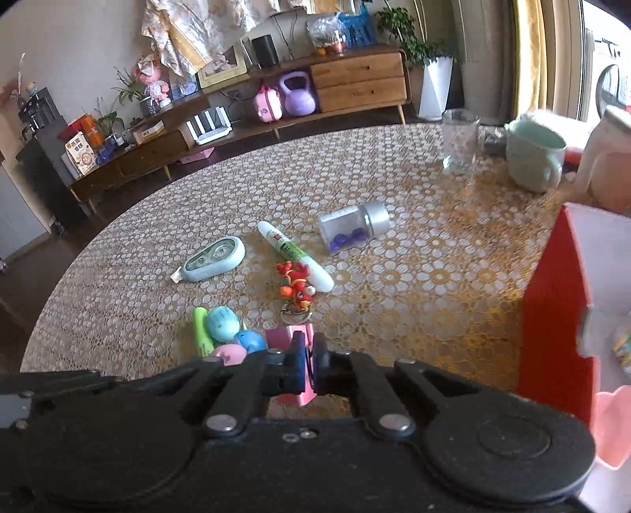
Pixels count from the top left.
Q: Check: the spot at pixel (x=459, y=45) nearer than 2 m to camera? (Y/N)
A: Y
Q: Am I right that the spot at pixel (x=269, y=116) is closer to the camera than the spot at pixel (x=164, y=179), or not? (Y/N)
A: Y
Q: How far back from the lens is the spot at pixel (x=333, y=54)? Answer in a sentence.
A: From the lens, the spot at pixel (x=333, y=54) is about 1.30 m away.
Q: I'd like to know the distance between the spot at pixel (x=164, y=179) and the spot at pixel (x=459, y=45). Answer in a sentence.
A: The spot at pixel (x=164, y=179) and the spot at pixel (x=459, y=45) sit about 2.07 m from each other.
